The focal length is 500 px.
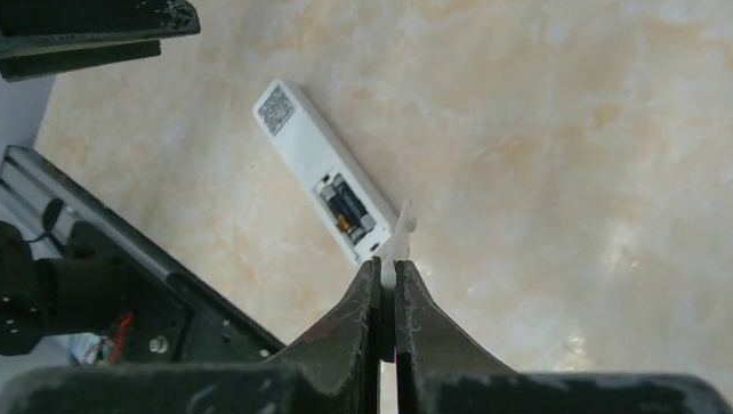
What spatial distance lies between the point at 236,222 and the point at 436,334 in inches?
12.59

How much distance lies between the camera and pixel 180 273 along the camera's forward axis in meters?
0.424

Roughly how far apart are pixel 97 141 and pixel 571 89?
0.466 metres

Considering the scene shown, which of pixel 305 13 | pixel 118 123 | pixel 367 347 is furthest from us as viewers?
pixel 118 123

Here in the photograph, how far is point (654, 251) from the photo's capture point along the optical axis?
0.734 feet

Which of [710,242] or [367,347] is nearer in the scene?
[367,347]

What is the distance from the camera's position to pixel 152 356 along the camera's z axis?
41.1 centimetres

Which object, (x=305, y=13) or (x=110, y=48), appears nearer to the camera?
(x=110, y=48)

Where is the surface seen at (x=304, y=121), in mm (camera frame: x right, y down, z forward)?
(-41, -57, 333)

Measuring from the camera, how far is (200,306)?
39.9cm

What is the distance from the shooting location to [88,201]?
51.4 cm

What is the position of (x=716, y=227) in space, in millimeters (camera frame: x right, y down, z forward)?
(159, 9, 210)

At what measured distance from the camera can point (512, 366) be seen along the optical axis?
0.842 feet

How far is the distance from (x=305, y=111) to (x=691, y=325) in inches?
9.96

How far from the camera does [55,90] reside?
0.585m

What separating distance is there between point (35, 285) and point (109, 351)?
10.5cm

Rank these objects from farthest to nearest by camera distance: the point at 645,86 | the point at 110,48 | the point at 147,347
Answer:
the point at 147,347 → the point at 110,48 → the point at 645,86

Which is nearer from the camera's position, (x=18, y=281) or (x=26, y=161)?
(x=18, y=281)

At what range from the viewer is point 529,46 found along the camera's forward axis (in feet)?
0.887

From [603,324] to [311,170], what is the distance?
0.195 m

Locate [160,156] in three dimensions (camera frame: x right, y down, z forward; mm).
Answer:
(-184, -45, 457)

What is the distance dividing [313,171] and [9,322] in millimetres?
238

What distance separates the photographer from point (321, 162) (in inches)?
12.63
